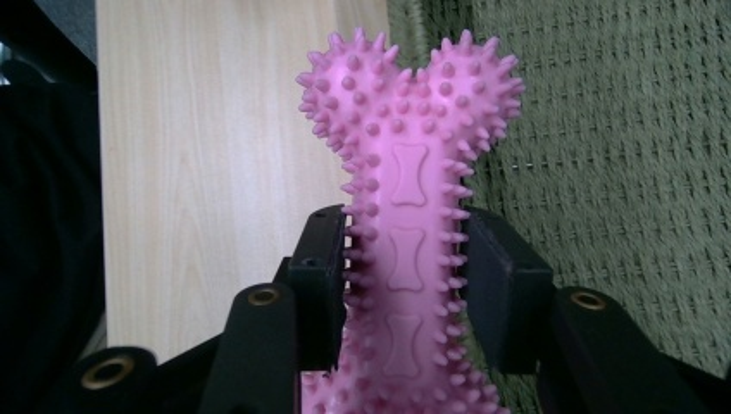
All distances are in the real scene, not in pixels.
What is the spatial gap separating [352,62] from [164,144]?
26.5 centimetres

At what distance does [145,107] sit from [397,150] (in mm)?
295

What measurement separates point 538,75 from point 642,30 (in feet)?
0.250

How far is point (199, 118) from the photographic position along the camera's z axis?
0.966ft

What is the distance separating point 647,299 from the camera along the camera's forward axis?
9.30 inches

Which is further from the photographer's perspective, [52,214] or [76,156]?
[76,156]

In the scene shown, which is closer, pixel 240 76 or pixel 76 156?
pixel 240 76

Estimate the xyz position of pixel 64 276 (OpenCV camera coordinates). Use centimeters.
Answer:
(-27.4, 6.4, 33.9)

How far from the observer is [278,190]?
27.9 centimetres

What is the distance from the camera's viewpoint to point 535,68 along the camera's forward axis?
0.266 meters

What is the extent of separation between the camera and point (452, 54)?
0.082 m

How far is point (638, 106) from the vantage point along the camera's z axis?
0.831 ft

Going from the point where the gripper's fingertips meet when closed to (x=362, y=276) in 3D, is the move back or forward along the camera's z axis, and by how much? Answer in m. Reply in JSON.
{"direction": "back", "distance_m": 0.032}

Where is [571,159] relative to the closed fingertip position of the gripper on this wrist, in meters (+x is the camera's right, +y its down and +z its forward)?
(0.131, -0.039, 0.141)

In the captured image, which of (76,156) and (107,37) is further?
(76,156)

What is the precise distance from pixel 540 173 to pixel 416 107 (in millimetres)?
203

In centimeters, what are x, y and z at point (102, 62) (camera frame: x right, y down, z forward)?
(-22.0, -12.0, 31.1)

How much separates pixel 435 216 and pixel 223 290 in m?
0.234

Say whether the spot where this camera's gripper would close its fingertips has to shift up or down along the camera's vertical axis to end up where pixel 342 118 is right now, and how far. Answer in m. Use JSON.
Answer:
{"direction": "up", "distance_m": 0.026}

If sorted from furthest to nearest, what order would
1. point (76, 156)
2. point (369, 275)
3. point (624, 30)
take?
point (76, 156), point (624, 30), point (369, 275)

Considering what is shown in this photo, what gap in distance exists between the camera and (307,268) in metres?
0.066

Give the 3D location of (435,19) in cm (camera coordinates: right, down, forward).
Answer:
(5.2, -13.9, 27.8)

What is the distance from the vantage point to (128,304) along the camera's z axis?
279 millimetres

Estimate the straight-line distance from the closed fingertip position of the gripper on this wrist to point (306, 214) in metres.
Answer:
0.170

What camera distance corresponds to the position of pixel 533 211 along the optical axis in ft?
0.824

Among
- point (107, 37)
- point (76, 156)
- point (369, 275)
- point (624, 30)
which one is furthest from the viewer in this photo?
point (76, 156)

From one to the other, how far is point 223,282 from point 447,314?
23.3cm
